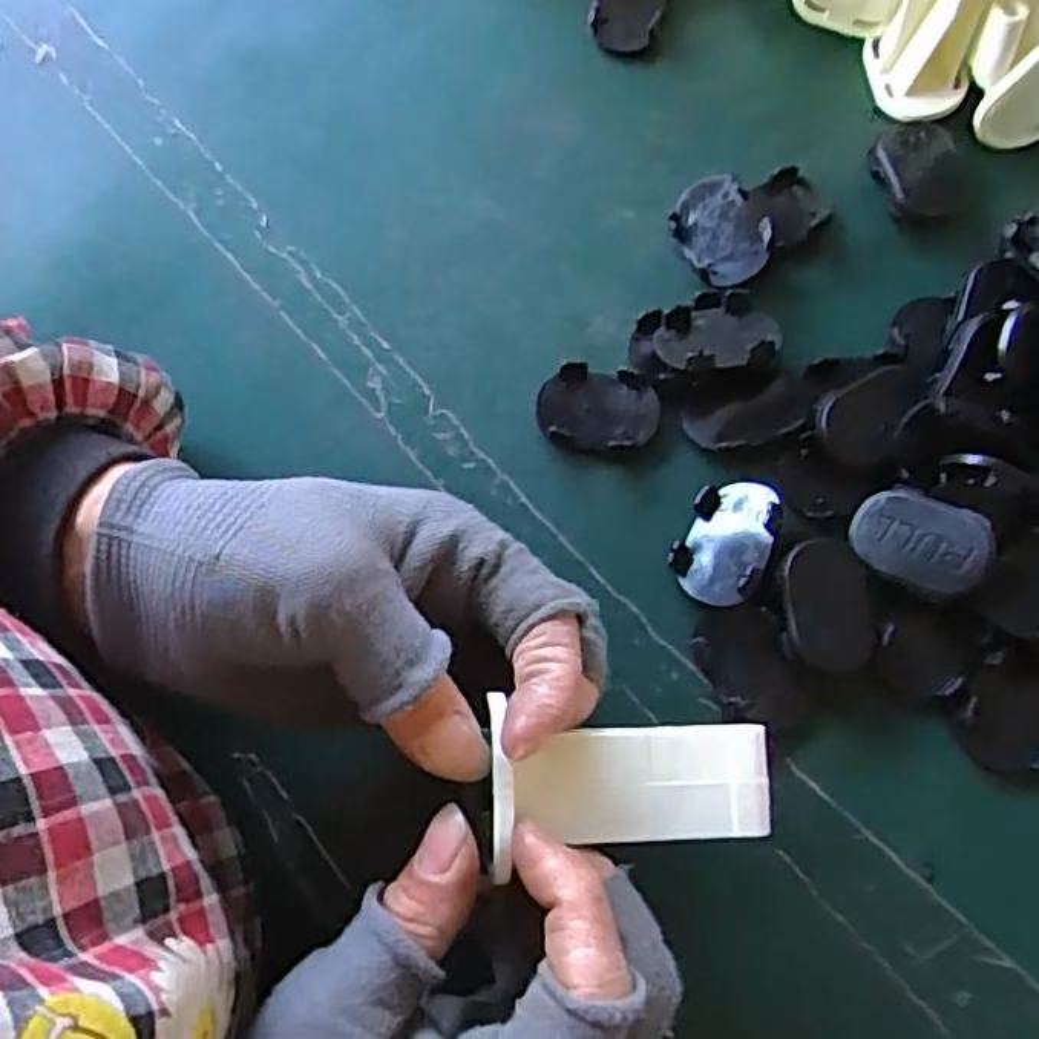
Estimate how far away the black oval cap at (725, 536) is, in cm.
30.6
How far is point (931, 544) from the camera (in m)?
0.292
